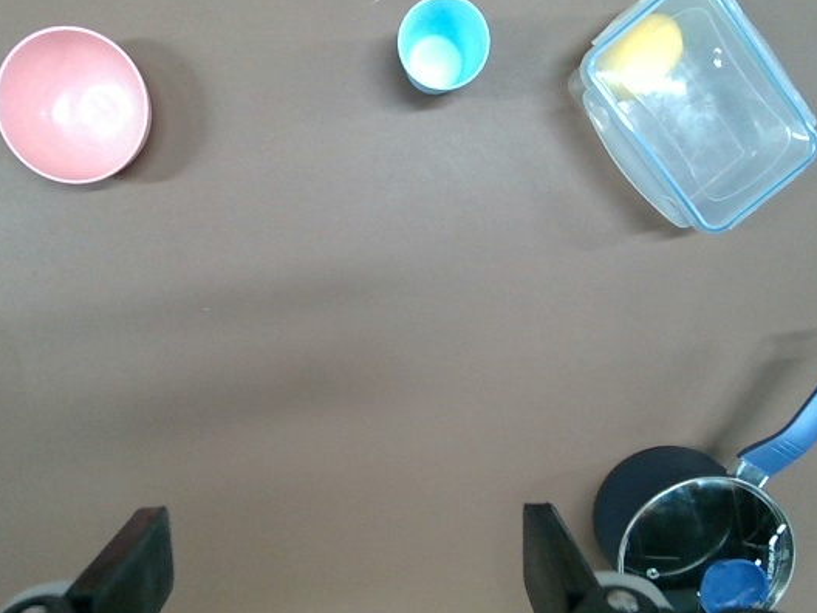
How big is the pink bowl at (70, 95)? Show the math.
Actual size ≈ 13.8 cm
Edges: (19, 158), (124, 53)
Size in pixels = √((124 − 19)² + (158 − 53)²) = 148 px
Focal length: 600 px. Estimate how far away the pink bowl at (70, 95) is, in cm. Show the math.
Depth = focal length × actual size / size in pixels = 600 × 13.8 / 148 = 55.9 cm
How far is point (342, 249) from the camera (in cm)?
60.7
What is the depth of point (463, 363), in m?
0.624
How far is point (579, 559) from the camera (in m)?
0.120
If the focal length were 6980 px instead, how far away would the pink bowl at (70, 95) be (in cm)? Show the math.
Depth = focal length × actual size / size in pixels = 6980 × 13.8 / 148 = 650.8 cm
